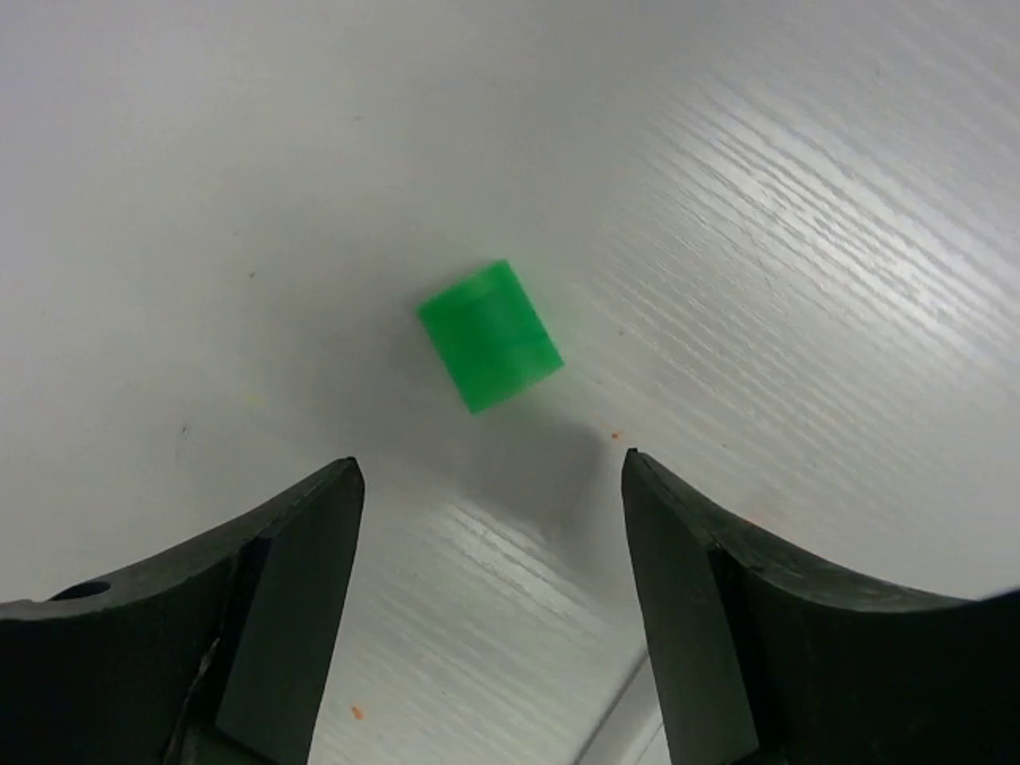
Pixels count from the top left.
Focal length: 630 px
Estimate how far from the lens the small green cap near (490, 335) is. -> 16.0 cm.
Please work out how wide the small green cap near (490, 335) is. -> 2.7 cm.
